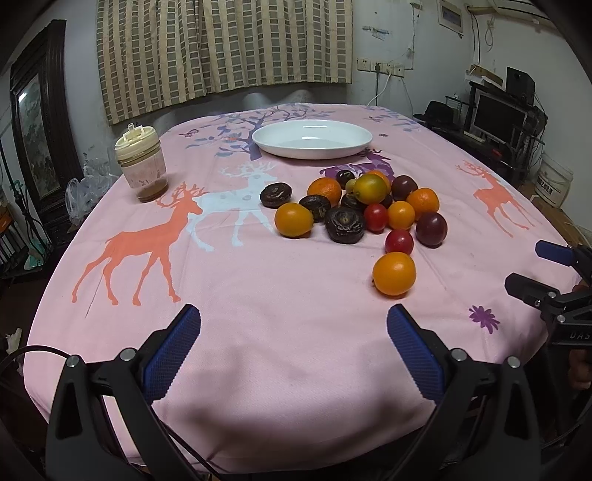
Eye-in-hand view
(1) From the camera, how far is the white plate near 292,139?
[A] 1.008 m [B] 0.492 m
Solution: B
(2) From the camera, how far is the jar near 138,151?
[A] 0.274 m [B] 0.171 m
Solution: A
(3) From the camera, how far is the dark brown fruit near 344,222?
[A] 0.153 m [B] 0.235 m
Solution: B
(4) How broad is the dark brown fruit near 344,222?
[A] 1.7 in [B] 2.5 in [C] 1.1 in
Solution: A
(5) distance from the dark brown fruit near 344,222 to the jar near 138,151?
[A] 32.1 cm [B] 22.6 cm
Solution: A
